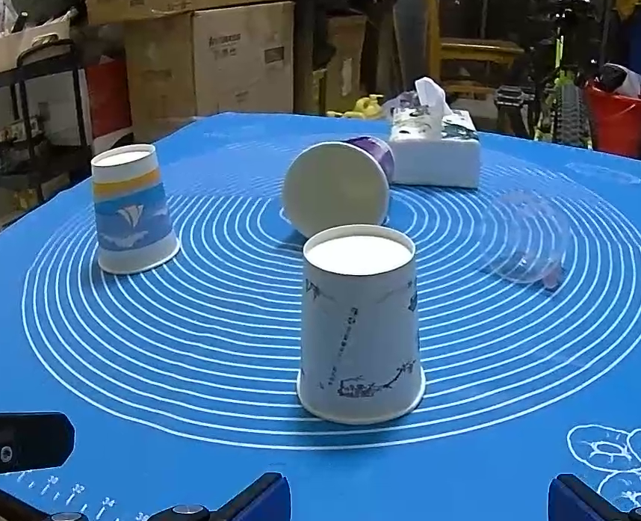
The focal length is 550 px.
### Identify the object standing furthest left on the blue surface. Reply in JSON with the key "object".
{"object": "upside-down paper cup"}

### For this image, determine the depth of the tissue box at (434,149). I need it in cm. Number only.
52.6

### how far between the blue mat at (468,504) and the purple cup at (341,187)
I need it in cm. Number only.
26.0

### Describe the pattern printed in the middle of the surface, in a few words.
White concentric circles

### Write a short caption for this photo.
Paper cups on a blue mat

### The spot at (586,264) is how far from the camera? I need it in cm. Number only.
39.9

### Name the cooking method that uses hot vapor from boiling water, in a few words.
Steaming

